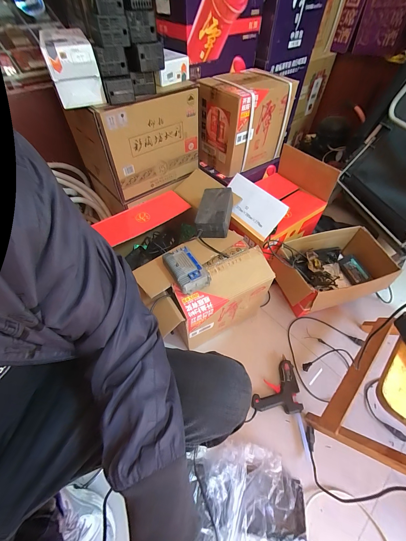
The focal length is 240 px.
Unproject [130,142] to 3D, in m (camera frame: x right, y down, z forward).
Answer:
(-0.233, -0.416, 0.761)

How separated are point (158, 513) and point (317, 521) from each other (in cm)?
63.6

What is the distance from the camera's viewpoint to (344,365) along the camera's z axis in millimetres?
819

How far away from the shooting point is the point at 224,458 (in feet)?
2.018

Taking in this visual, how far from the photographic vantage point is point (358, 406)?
0.766 meters

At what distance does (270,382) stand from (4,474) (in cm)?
70.7

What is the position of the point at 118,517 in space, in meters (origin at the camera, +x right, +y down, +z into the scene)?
(-0.211, 0.617, 0.587)

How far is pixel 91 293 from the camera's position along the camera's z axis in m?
0.242

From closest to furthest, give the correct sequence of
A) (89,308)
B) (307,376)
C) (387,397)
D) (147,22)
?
1. (89,308)
2. (387,397)
3. (147,22)
4. (307,376)

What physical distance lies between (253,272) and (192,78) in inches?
28.27

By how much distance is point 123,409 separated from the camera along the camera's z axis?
27.9 centimetres

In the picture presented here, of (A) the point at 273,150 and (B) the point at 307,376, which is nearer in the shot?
(B) the point at 307,376

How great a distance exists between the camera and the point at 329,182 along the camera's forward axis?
0.920 meters

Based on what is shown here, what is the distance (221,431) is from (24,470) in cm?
26.0

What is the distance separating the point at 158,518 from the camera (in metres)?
0.240

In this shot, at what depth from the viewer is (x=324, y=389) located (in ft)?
2.614

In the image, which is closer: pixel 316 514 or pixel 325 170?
pixel 316 514

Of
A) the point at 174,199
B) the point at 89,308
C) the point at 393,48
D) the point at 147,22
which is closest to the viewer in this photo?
the point at 89,308

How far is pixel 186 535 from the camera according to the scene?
0.241 meters

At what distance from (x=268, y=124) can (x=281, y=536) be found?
125.6 cm

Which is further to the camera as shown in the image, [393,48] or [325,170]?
[393,48]

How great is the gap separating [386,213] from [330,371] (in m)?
0.696

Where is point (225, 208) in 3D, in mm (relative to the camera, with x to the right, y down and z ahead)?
(76, -205, 783)
